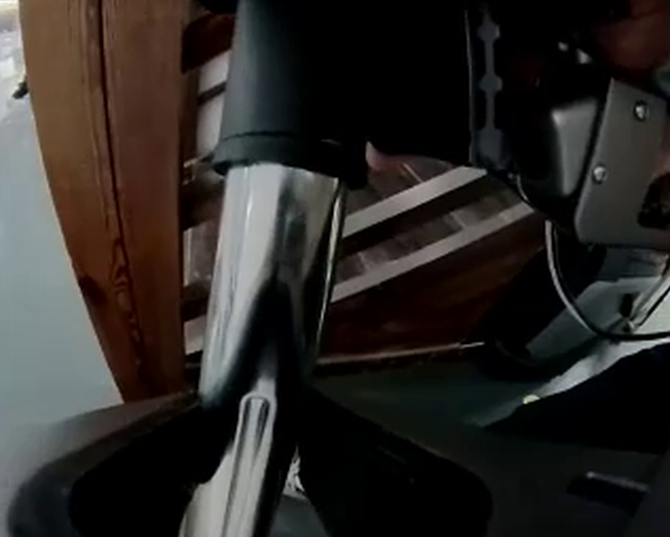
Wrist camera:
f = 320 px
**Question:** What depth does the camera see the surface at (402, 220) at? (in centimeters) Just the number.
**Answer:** 55.5

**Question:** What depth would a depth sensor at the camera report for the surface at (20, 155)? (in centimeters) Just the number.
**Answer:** 150.8

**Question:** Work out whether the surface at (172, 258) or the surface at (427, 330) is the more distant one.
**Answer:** surface at (427, 330)

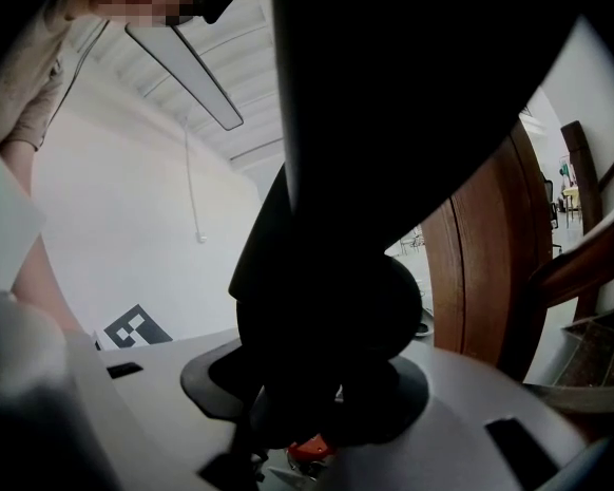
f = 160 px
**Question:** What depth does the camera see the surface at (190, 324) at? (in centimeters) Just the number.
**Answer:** 91.8

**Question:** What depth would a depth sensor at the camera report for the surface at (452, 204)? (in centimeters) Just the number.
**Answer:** 16.2

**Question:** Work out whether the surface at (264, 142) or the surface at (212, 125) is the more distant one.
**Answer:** surface at (264, 142)

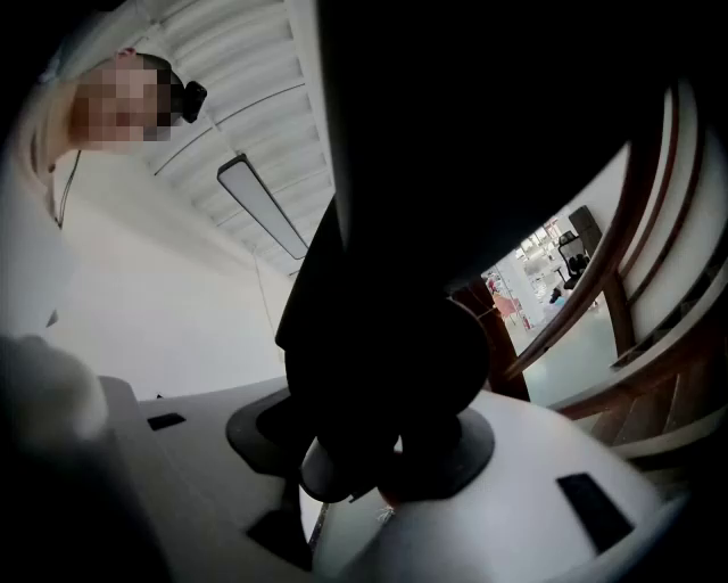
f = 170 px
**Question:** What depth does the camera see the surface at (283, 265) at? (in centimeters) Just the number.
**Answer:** 249.6

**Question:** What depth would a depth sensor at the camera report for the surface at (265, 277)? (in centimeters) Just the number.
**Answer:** 198.6

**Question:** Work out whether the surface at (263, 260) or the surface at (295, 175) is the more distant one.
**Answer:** surface at (263, 260)

